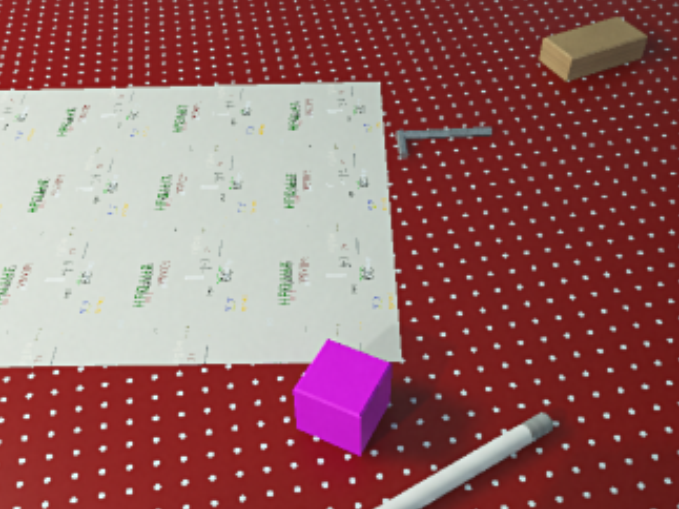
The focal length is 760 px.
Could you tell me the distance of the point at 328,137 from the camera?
42.6cm

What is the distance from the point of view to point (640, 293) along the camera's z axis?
0.341m

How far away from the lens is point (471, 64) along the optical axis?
47.7 centimetres

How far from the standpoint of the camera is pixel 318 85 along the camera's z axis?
18.25 inches

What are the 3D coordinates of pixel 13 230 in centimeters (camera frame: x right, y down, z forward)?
(-16.2, -1.2, 37.6)

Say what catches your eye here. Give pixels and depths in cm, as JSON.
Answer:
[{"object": "block", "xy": [343, 396], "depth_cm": 27.0}, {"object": "pen", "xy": [431, 489], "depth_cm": 26.5}, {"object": "hex key", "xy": [438, 135], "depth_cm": 42.2}]

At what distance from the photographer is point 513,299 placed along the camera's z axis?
0.339 meters

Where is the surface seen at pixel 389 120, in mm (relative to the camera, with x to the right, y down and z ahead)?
(28, -74, 437)

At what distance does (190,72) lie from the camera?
47.6cm

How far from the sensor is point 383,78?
467 millimetres

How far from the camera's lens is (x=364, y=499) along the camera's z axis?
27.0 centimetres
